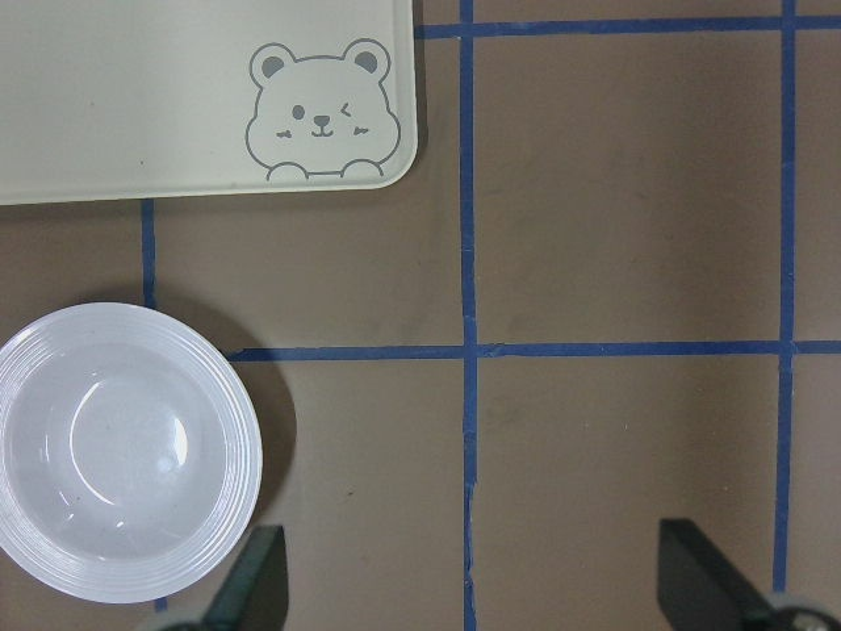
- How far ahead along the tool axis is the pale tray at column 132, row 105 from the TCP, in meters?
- 0.318m
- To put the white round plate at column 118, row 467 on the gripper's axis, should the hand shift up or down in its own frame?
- down
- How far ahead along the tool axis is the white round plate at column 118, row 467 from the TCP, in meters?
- 0.304m
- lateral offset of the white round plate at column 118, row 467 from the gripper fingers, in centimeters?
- left 24.9cm
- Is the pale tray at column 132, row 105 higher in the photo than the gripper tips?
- yes
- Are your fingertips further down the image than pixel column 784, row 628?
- no
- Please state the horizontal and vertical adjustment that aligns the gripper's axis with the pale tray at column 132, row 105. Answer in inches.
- left 9.1in, up 7.1in
